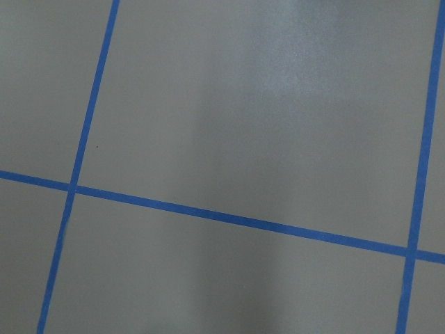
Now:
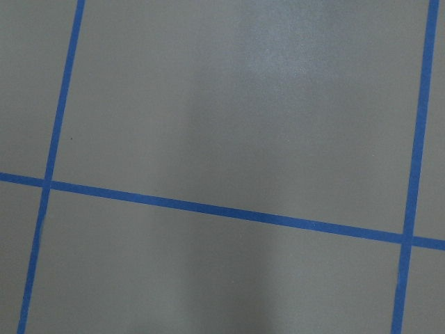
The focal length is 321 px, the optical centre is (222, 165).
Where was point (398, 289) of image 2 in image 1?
[402, 300]
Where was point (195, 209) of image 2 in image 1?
[211, 216]
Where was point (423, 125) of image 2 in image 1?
[428, 145]
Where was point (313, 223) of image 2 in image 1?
[322, 234]
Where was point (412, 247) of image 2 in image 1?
[416, 260]
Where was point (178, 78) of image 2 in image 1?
[199, 94]
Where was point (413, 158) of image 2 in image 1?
[418, 176]
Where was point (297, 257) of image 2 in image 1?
[306, 265]
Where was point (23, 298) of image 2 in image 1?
[45, 295]
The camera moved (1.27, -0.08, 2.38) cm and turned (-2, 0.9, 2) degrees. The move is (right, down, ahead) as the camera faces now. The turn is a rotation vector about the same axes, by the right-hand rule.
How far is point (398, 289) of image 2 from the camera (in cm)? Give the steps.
Same point in image 1: (402, 300)
Lens distortion: small
Without the rotation = (402, 300) rotated by (2, -0.9, -2) degrees = (397, 280)
Disparity in y = 280 − 289 = -9 px, too small to triangulate
Depth by eye ≈ 32.2 cm
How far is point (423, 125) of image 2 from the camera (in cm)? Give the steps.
Same point in image 1: (428, 145)
Lens distortion: small
Without the rotation = (428, 145) rotated by (2, -0.9, -2) degrees = (421, 127)
Disparity in x = 421 − 423 = -2 px, too small to triangulate
Depth by eye ≈ 32.9 cm
